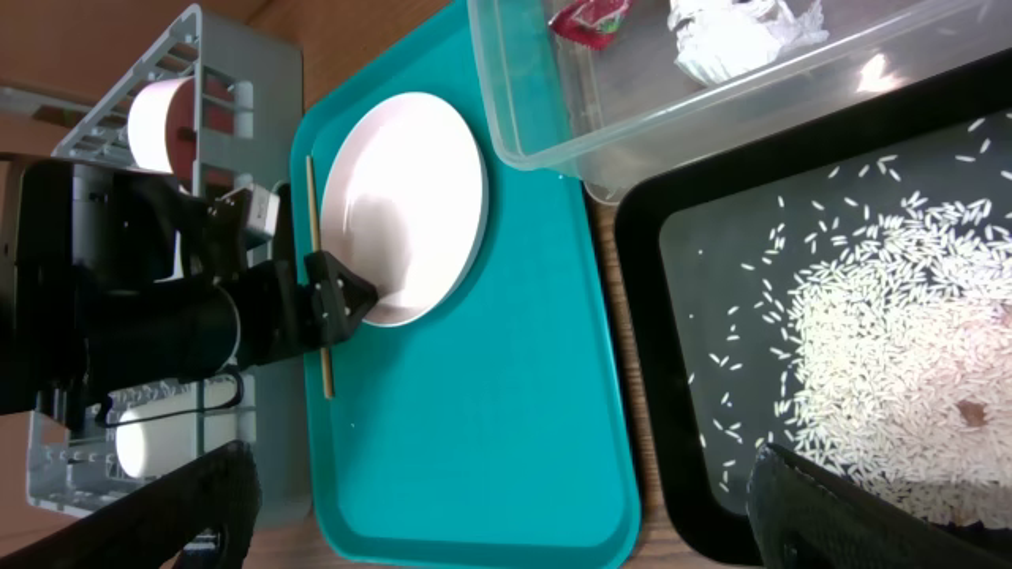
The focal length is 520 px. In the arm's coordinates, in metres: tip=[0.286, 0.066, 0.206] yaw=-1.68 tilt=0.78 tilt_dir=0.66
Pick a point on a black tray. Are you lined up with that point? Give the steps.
Black tray: pixel (968, 94)
Going straight down, the gripper lands at: (733, 384)
Offset right in the picture ≈ 0.096 m
Offset up in the picture ≈ 0.121 m
Picture right, in the arm's axes = (cos(yaw), sin(yaw)) = (cos(-1.68), sin(-1.68)) = (-0.109, -0.994)
Picture up, in the arm's axes = (-sin(yaw), cos(yaw)) = (0.994, -0.109)
Move = offset right × picture right + offset up × picture up = 0.096 × (-0.109, -0.994) + 0.121 × (0.994, -0.109) = (0.110, -0.109) m
Target = tip + move = (0.286, 0.066) + (0.110, -0.109) = (0.396, -0.043) m
Distance to move = √(0.110² + (-0.109)²) = 0.155 m
Lined up (within 0.02 m)? 0.155 ≥ 0.02, so no
